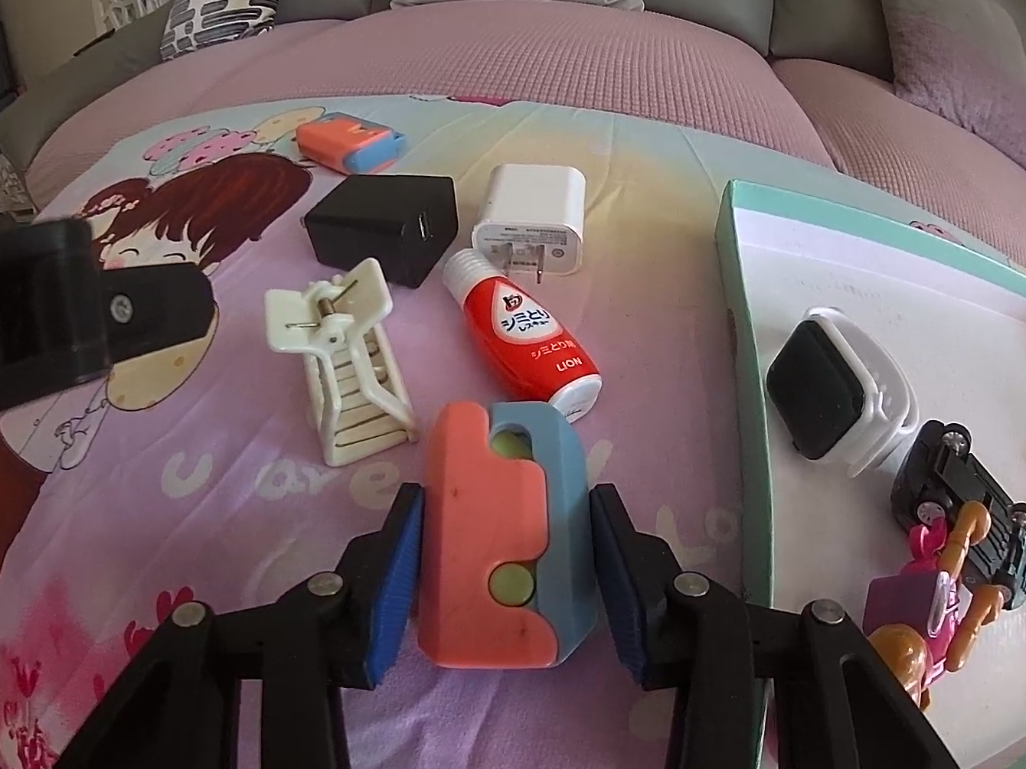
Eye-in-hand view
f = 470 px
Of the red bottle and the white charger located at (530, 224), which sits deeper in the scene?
The white charger.

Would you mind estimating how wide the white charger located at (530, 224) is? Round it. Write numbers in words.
Four centimetres.

